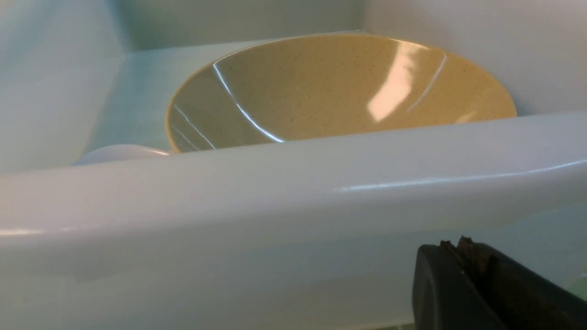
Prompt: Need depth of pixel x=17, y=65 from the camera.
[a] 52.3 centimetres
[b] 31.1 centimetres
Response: b

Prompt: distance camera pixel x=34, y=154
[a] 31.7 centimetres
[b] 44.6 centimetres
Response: a

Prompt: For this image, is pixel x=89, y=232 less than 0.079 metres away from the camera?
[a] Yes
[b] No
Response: b

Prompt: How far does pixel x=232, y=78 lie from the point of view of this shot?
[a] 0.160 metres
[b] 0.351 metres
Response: b

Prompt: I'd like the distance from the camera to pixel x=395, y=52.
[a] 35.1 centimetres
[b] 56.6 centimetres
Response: a

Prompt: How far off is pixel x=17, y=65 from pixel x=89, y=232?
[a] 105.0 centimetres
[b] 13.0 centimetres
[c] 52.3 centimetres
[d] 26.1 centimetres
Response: d

